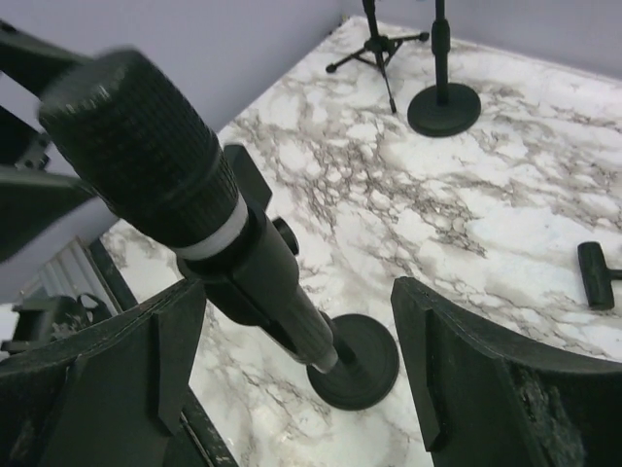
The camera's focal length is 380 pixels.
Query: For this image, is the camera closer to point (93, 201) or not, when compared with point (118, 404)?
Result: no
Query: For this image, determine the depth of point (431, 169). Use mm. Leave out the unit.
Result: 554
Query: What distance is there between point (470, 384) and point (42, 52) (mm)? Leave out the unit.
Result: 280
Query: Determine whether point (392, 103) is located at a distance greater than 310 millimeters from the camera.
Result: yes
